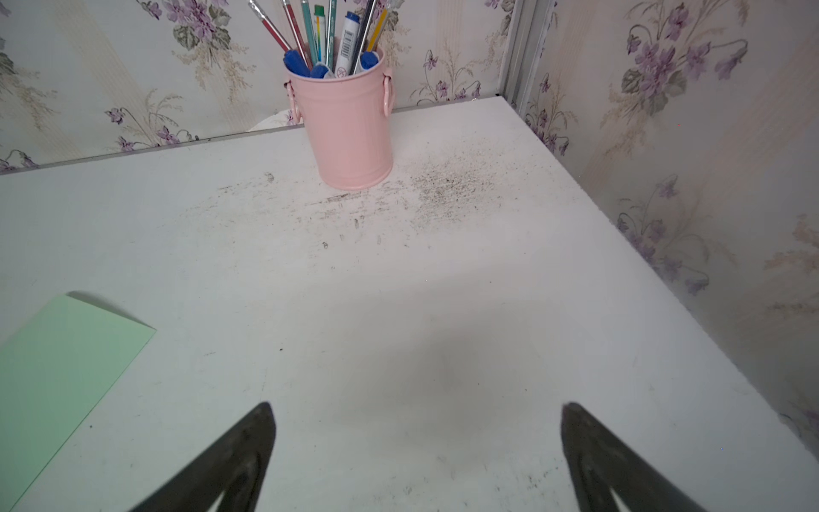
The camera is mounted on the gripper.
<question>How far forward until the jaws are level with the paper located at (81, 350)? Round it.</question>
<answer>0.11 m</answer>
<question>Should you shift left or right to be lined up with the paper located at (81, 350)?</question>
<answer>Left</answer>
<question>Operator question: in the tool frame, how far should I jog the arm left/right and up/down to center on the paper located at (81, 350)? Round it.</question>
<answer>0.27 m left / 0.08 m down</answer>
